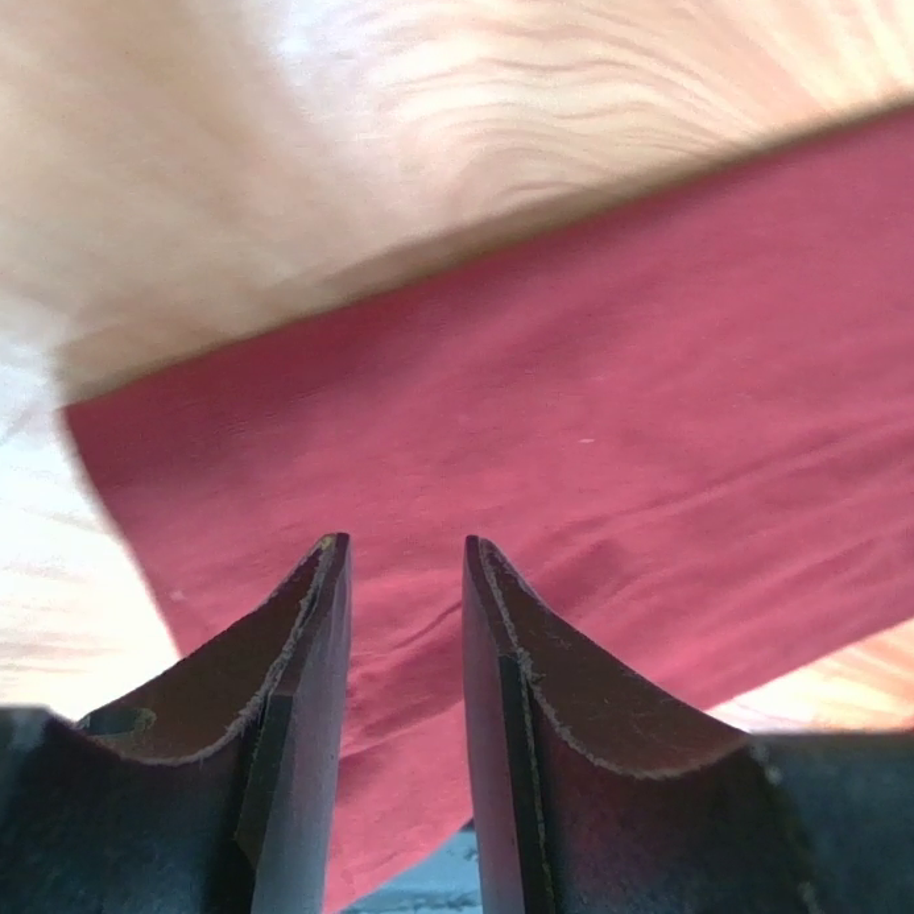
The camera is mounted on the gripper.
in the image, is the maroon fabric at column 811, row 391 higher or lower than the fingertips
higher
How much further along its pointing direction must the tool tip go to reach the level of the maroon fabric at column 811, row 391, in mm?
78 mm
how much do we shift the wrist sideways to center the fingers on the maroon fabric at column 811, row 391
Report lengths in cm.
10.7 cm to the right
